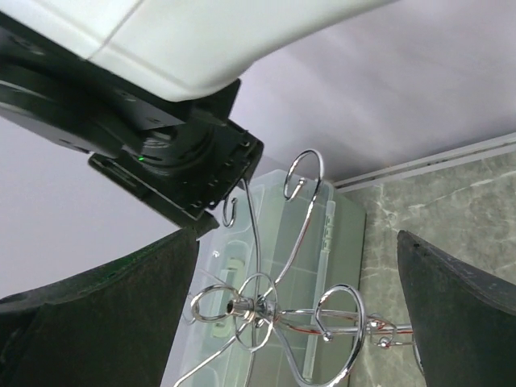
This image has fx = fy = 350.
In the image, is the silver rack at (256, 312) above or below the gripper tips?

In the image, the silver rack at (256, 312) is below the gripper tips.

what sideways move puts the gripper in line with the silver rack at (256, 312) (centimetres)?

Measured sideways from the fingers, the position of the silver rack at (256, 312) is 3.6 cm to the left.

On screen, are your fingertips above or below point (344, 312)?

The fingertips appear above point (344, 312) in the picture.

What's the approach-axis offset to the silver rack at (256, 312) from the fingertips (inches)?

The silver rack at (256, 312) lies ahead of the gripper tips, along the gripper axis, by 0.8 in.

